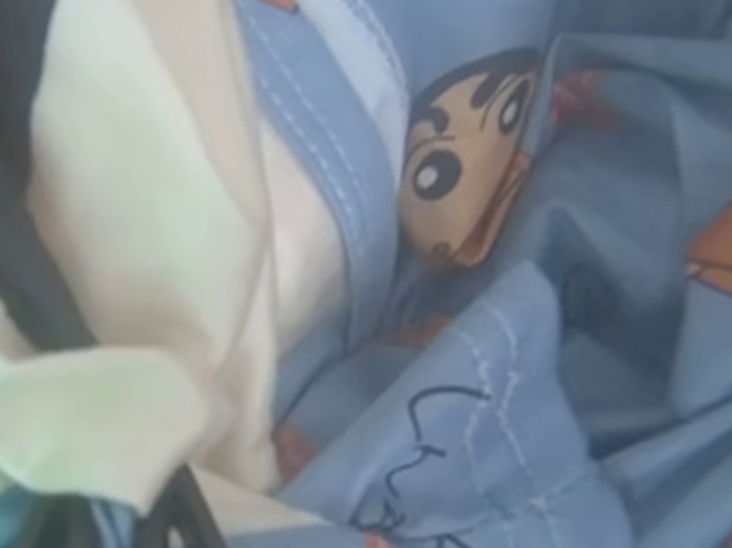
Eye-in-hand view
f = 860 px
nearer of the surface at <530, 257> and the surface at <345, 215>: surface at <345, 215>
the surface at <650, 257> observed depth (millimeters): 148
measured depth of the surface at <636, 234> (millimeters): 150
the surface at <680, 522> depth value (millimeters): 127
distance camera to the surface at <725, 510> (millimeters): 128
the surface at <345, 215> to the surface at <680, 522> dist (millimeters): 62
